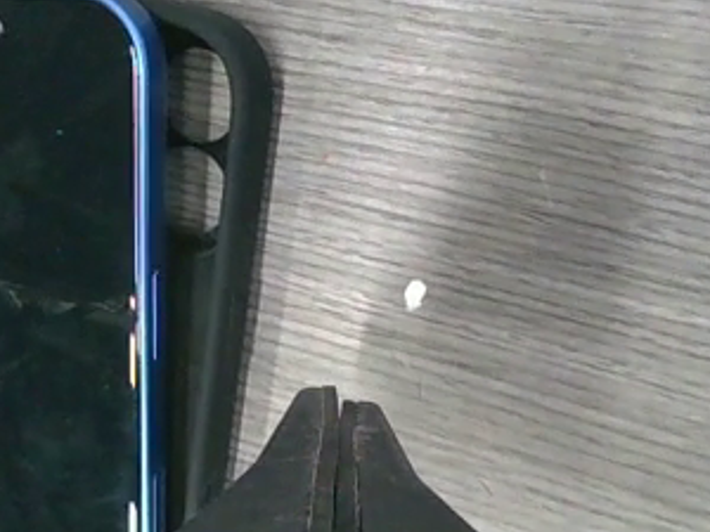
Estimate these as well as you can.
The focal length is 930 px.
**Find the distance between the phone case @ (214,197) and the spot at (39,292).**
It's about 35 millimeters.

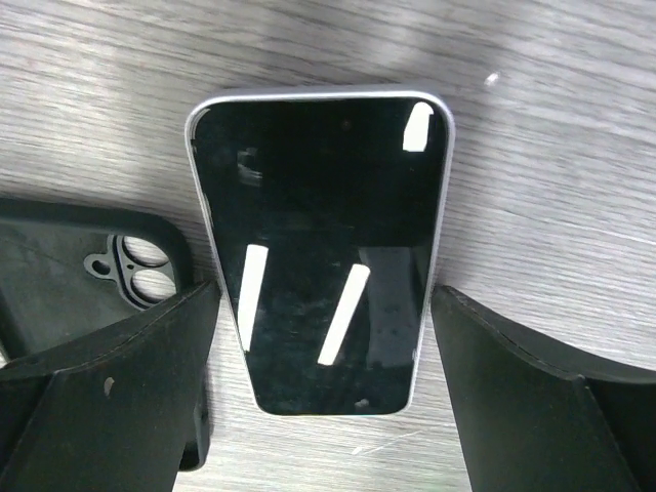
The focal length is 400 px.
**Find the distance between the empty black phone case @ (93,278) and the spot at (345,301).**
It's about 91 millimeters.

